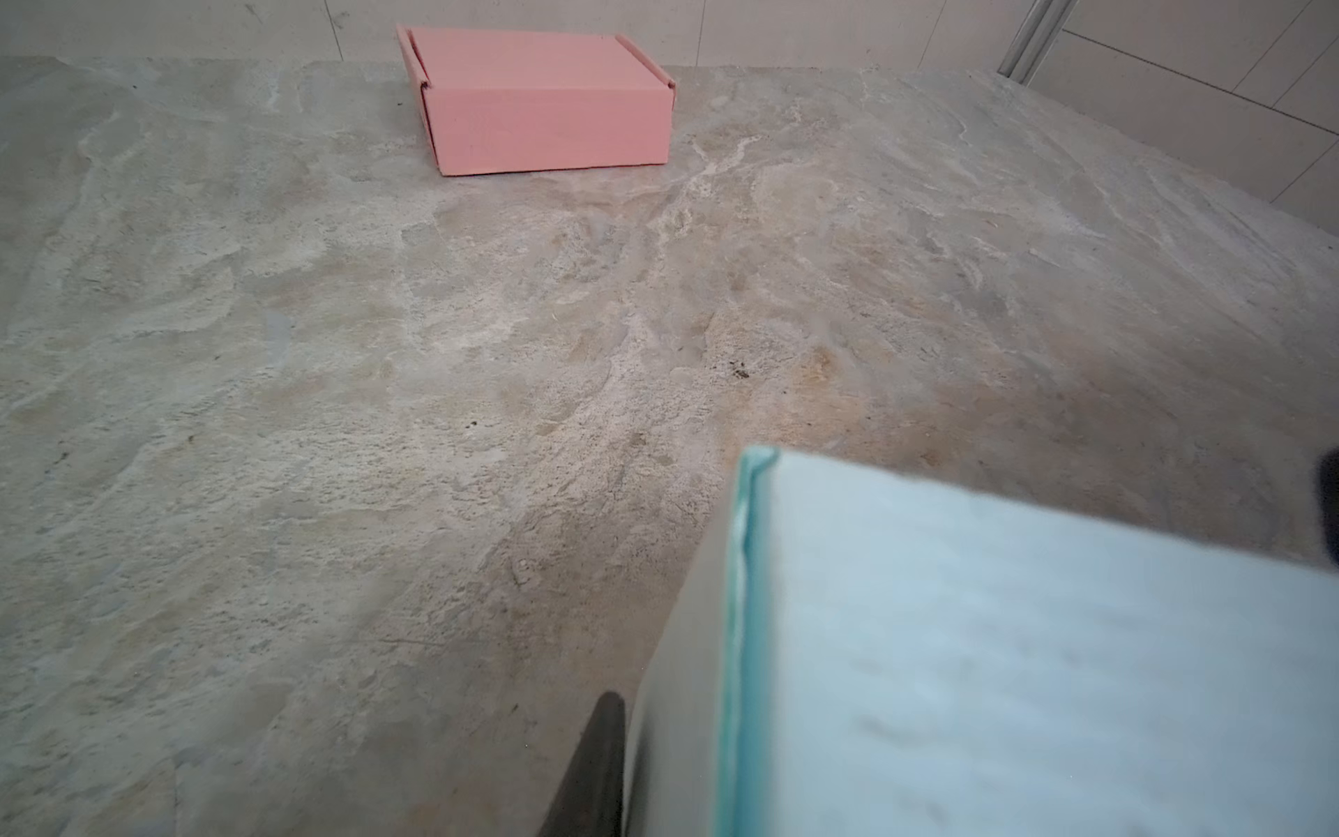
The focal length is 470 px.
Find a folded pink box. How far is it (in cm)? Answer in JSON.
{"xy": [542, 102], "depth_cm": 27.3}
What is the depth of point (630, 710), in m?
0.125
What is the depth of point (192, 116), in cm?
29.2
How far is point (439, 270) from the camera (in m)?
0.227
